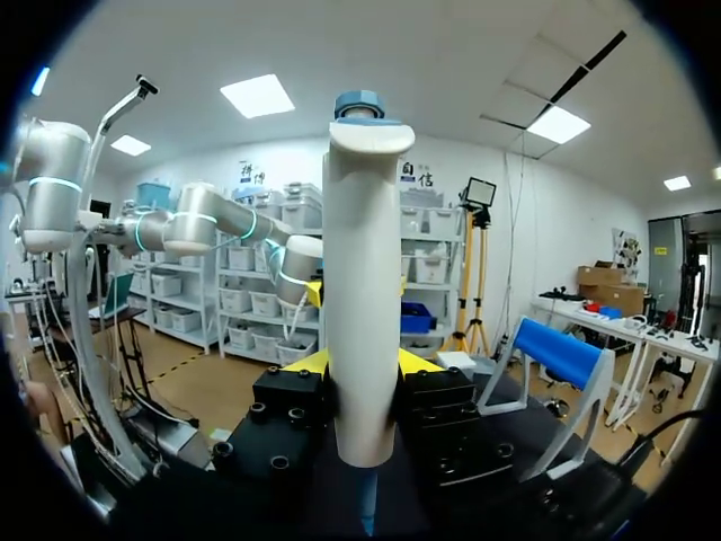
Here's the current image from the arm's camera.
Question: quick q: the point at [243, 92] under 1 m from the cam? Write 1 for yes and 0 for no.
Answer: 0

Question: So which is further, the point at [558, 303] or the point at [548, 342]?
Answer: point at [558, 303]

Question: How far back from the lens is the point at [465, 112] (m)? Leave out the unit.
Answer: 1.85

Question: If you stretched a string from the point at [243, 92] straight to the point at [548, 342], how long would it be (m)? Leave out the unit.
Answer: 2.57

